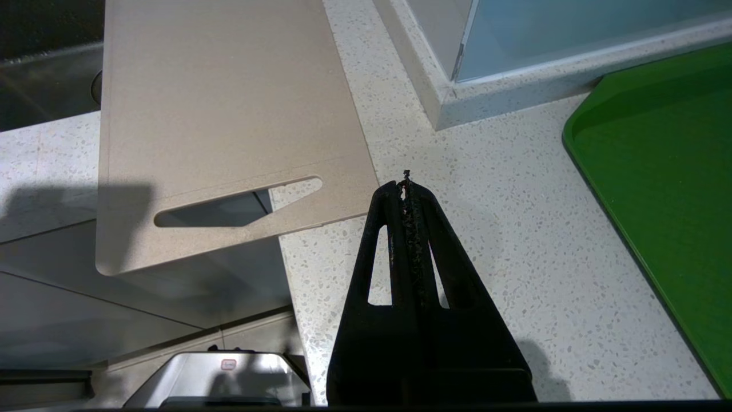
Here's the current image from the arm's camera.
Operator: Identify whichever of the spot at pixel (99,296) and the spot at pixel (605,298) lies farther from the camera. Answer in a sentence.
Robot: The spot at pixel (99,296) is deeper.
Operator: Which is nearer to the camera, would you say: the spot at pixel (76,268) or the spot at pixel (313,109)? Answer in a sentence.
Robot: The closer one is the spot at pixel (313,109).
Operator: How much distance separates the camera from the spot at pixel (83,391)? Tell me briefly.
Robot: 98.3 centimeters.
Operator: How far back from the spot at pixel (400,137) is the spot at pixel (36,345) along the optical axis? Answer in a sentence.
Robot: The spot at pixel (36,345) is 34.0 centimeters farther back.
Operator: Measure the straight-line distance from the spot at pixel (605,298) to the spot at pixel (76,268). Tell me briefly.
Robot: About 58.8 centimeters.
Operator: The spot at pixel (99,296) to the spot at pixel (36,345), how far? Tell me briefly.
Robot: Close to 27.2 centimeters.
